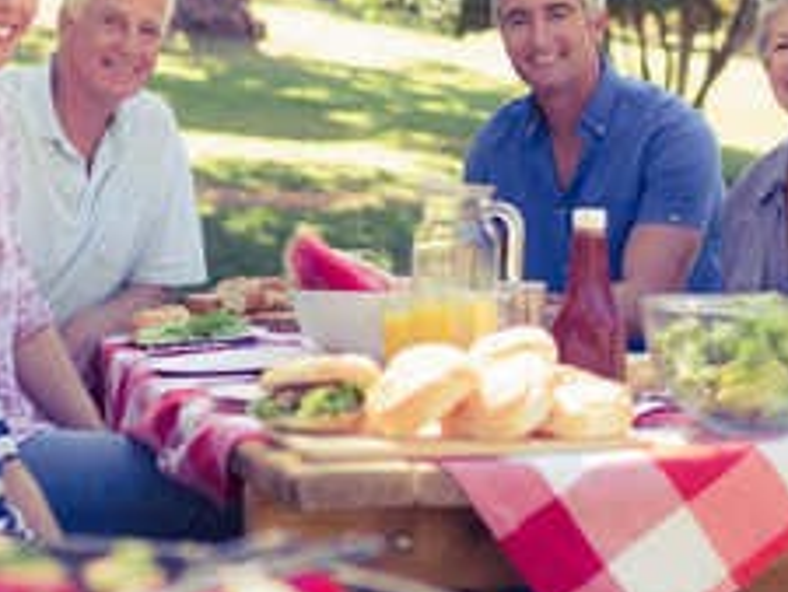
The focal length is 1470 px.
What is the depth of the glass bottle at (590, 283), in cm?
288.1
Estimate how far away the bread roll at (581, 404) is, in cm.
237.5
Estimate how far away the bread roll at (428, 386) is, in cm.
232.8
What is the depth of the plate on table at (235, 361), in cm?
333.8
